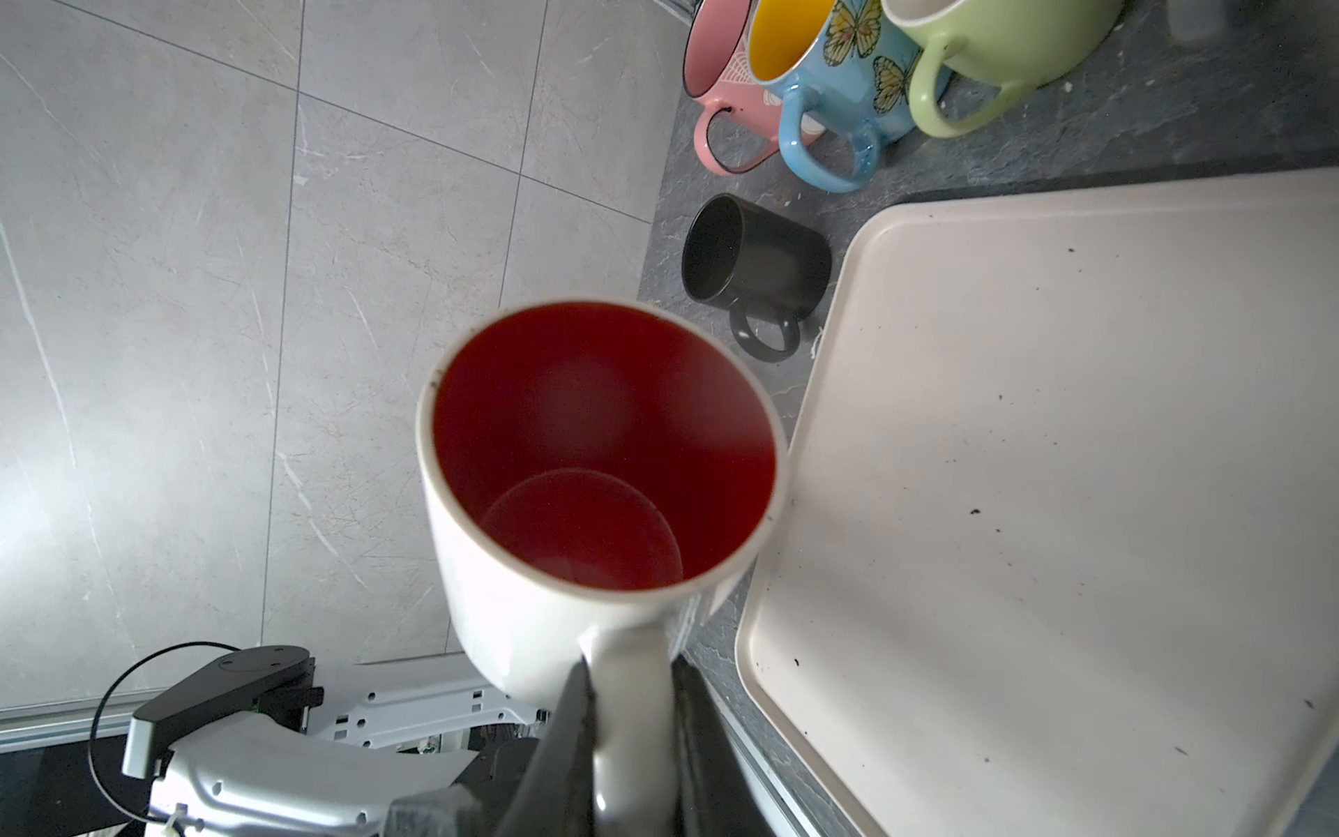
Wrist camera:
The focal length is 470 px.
If every pixel's y were replaced by height minus y, which side would the handle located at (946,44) land on, left or right?
right

When adding a border on one side to centre the green mug located at (1011,44), which side is left without a border, right or left?
left

Two claims: the black mug located at (755,259) is to the left of the green mug located at (1011,44), or the black mug located at (755,259) is to the right of the green mug located at (1011,44), from the camera's view. Which direction appears in the true claim: left or right?
left

Looking at this photo's reflection in a mirror, which side of the picture is the handle on, left or right?
left

If someone viewed this photo upside down, would the handle look lower than the black mug located at (755,259) to them?
yes

